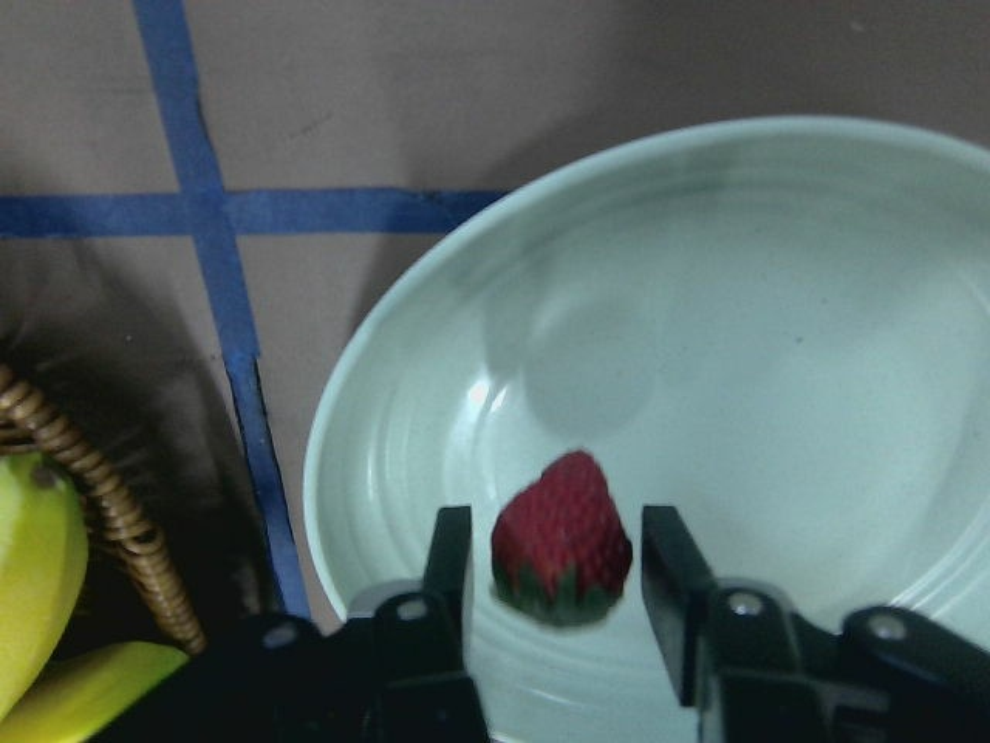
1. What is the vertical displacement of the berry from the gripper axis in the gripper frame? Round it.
up 1 cm
